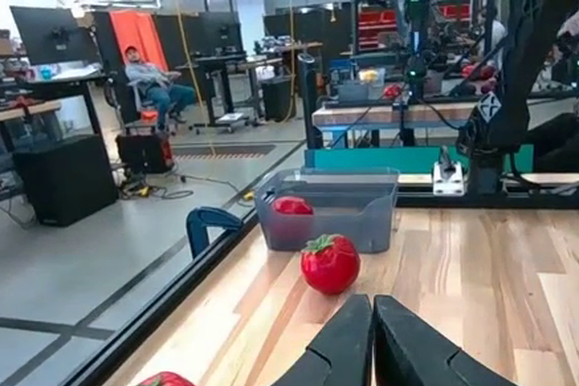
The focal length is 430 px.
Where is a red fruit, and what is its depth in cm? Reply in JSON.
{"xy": [330, 260], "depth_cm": 47.1}
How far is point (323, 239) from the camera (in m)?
0.495
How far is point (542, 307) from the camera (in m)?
0.443
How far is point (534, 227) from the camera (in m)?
0.615
